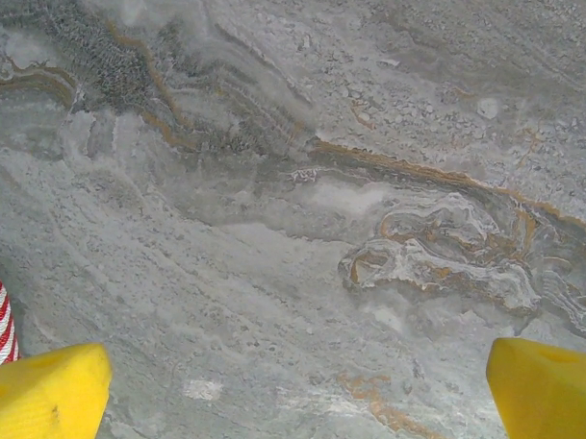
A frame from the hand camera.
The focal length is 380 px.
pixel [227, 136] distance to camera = 18.2cm
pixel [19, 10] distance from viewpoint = 17.4cm
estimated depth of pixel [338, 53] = 18.1cm
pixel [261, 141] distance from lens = 18.3cm
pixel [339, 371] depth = 19.3cm
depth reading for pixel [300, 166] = 18.4cm
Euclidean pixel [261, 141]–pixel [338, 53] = 5.6cm
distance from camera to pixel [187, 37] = 17.8cm
